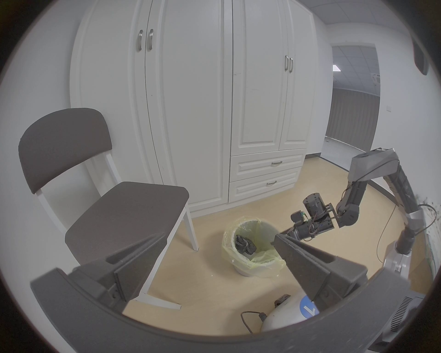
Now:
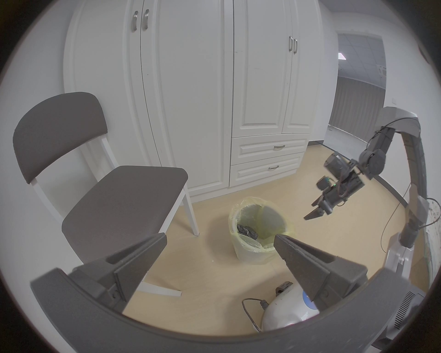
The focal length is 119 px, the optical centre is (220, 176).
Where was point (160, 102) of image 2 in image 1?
[163, 123]
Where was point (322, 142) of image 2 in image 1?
[319, 154]
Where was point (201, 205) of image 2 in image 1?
[201, 220]
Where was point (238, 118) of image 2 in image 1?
[236, 137]
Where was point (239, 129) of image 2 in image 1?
[238, 148]
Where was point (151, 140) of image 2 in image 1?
[154, 158]
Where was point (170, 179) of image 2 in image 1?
[173, 198]
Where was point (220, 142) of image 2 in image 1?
[219, 160]
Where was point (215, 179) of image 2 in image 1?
[214, 195]
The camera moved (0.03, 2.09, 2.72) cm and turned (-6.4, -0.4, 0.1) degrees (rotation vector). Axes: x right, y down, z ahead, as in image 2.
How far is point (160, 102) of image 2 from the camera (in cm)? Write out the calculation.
Same point in image 1: (163, 123)
Lens distortion: too large to triangulate
Estimated depth ≈ 42.5 cm
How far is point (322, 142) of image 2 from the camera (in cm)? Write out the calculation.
Same point in image 1: (319, 154)
Lens distortion: too large to triangulate
Estimated depth ≈ 200.4 cm
